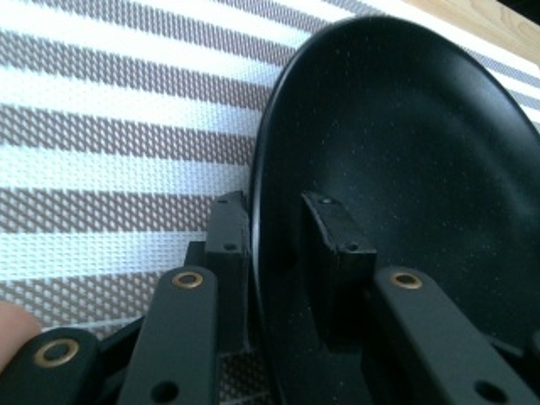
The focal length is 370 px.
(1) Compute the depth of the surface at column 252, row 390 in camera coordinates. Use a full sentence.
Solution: Measured from the camera, the surface at column 252, row 390 is 9.4cm away.
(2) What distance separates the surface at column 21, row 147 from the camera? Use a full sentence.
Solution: The distance between the lens and the surface at column 21, row 147 is 8.9cm.
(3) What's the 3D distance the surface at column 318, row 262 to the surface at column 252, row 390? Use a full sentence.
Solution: The Euclidean distance from the surface at column 318, row 262 to the surface at column 252, row 390 measures 3.9cm.
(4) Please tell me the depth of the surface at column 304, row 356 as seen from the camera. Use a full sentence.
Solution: From where the picture was taken, the surface at column 304, row 356 is about 9.3cm away.
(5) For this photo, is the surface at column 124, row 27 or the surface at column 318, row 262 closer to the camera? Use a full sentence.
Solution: Looking at the surface at column 124, row 27 and the surface at column 318, row 262, the camera sits closer to the surface at column 318, row 262.
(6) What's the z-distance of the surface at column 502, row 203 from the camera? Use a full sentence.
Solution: Along the camera's viewing axis, the surface at column 502, row 203 is 20.2cm out.
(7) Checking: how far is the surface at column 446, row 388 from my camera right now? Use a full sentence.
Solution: Relative to the camera, the surface at column 446, row 388 sits at a depth of 4.9cm.
